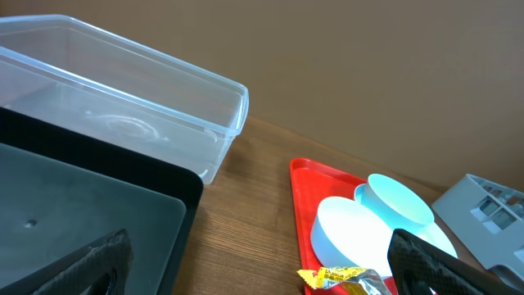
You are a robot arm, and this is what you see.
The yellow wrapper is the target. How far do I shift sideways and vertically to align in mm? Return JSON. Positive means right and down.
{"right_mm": 92, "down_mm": 149}
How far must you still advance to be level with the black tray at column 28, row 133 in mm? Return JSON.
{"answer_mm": 188}
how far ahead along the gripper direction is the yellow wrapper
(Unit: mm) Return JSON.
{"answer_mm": 99}
